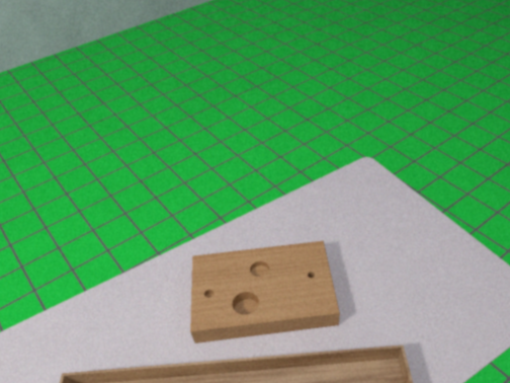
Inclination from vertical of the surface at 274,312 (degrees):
90
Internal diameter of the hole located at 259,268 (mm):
15
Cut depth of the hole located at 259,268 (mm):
5
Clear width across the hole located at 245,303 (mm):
19
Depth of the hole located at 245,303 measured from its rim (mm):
10
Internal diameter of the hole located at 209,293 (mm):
7
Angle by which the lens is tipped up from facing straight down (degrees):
48
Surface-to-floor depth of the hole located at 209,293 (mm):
5
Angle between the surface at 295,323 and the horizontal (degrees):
89
